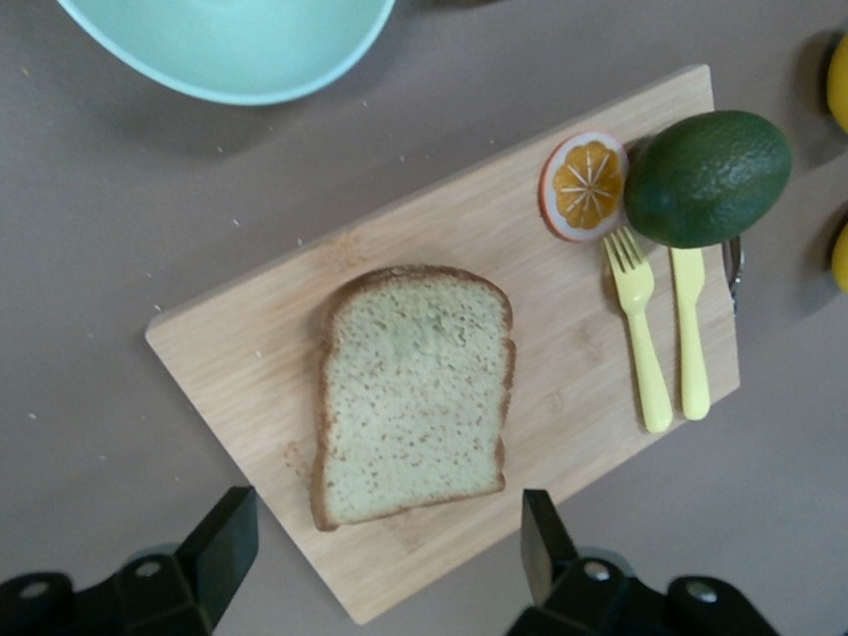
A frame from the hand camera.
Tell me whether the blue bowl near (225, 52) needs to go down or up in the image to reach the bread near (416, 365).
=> down
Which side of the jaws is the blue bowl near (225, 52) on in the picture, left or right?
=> left
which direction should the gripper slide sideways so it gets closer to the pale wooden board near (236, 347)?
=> left
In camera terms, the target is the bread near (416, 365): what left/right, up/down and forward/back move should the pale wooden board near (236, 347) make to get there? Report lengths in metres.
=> right by 0.086 m, down by 0.010 m, forward by 0.025 m
